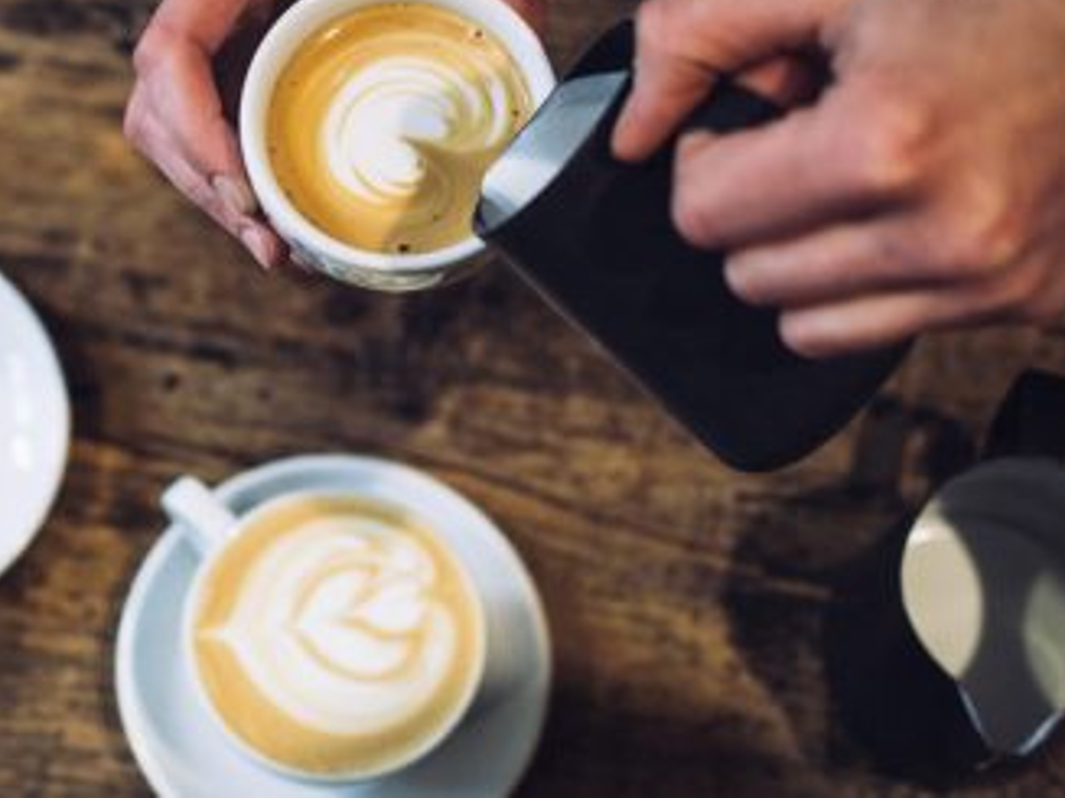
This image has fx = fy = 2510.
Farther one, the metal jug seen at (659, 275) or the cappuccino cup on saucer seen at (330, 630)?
The cappuccino cup on saucer
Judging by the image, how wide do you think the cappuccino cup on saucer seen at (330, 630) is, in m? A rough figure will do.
About 0.10 meters
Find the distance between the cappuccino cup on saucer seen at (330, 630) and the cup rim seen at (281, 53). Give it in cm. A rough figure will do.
About 19 centimeters
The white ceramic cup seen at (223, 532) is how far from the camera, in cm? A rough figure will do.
About 80 centimeters
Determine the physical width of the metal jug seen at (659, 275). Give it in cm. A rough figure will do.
About 8 centimeters
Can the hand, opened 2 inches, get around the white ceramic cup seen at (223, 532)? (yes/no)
No
